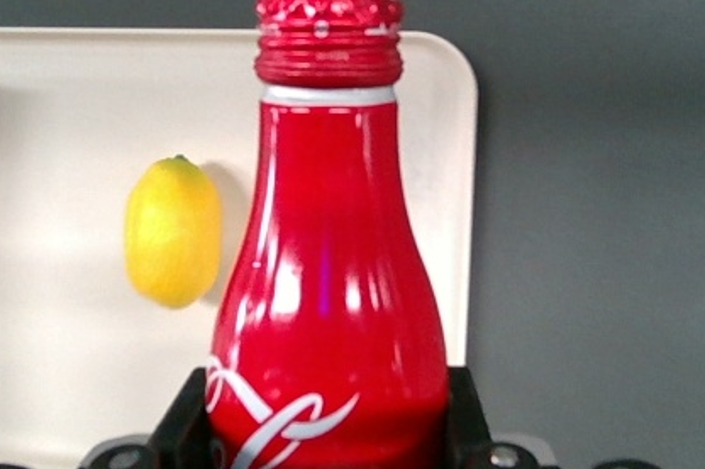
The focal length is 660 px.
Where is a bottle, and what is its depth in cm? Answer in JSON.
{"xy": [327, 393], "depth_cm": 11.6}
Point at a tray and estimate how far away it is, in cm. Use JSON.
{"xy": [60, 361], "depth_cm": 39.2}
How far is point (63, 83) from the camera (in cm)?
39.1
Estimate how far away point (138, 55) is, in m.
0.39
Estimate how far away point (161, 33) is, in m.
0.38
